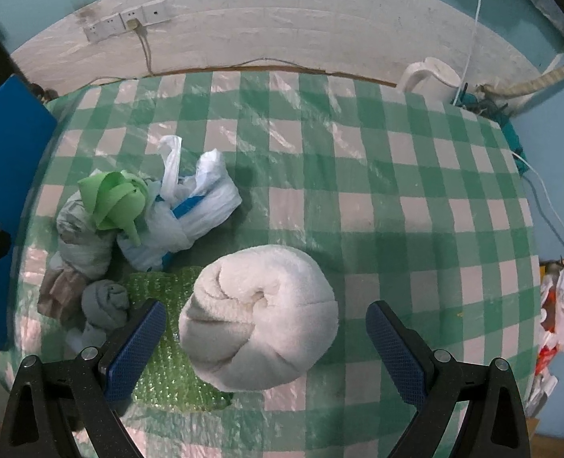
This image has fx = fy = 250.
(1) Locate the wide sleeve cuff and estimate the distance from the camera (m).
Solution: This photo doesn't show any wide sleeve cuff.
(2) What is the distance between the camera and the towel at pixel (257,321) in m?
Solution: Maybe 0.116 m.
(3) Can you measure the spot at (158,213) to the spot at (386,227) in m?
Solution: It comes to 0.177 m.
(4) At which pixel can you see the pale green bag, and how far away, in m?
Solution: (115,202), 0.130 m
